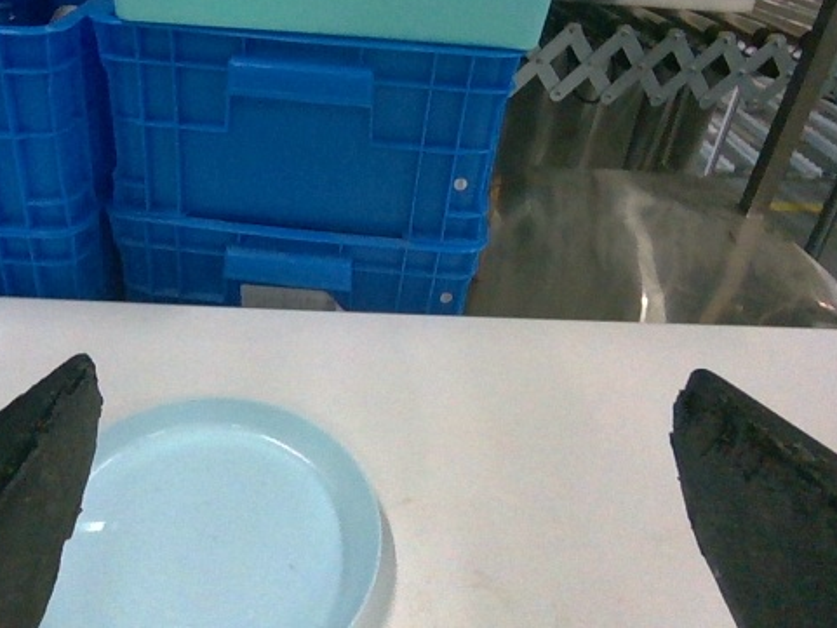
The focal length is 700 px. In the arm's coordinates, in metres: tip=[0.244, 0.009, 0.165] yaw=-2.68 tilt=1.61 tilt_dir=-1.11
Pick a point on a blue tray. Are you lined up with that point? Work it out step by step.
Blue tray: pixel (223, 524)
Spot straight below the gripper: below the image
Gap right in the image ≈ -0.051 m
Gap up in the image ≈ 0.176 m
Image right, in the arm's axes = (cos(yaw), sin(yaw)) = (cos(-2.68), sin(-2.68)) = (-0.895, -0.445)
Image up, in the arm's axes = (-sin(yaw), cos(yaw)) = (0.445, -0.895)
Move = gap right × image right + gap up × image up = -0.051 × (-0.895, -0.445) + 0.176 × (0.445, -0.895) = (0.124, -0.135) m
New position = tip + move = (0.244, 0.009) + (0.124, -0.135) = (0.368, -0.126) m
Length of the move = √(0.124² + (-0.135)²) = 0.183 m
Lined up (within 0.02 m)? 0.183 ≥ 0.02, so no
